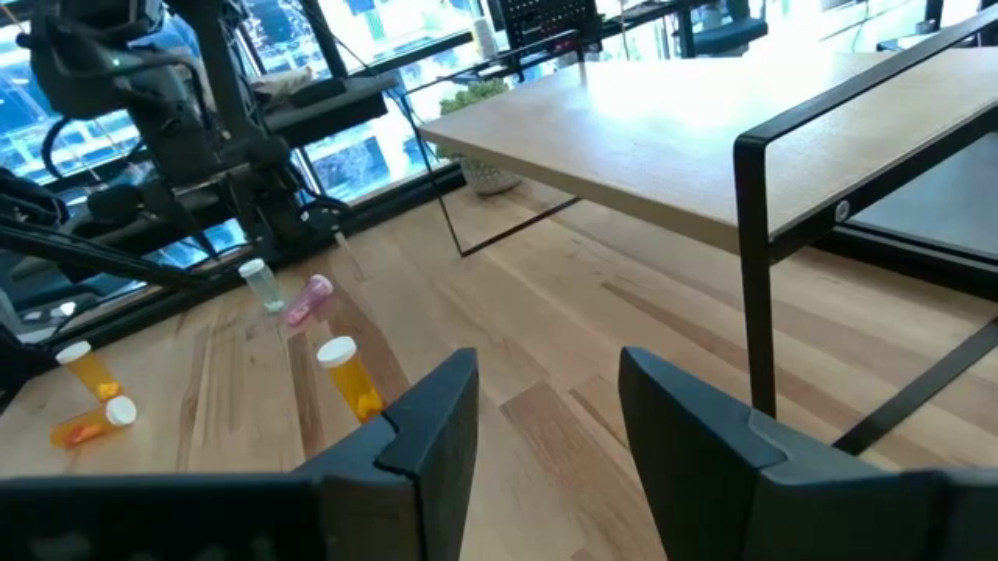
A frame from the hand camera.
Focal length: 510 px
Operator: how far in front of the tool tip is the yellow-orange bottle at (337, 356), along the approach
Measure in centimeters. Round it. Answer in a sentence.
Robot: The forward distance from the fingertips along the approach axis to the yellow-orange bottle at (337, 356) is 21 centimetres.
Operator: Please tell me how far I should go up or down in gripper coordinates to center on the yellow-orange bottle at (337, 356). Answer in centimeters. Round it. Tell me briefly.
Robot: It's 11 centimetres down.
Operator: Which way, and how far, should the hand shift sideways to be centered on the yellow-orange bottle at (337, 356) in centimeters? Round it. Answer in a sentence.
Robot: The left/right gap between the gripper fingers and the yellow-orange bottle at (337, 356) measures 13 centimetres to the left.
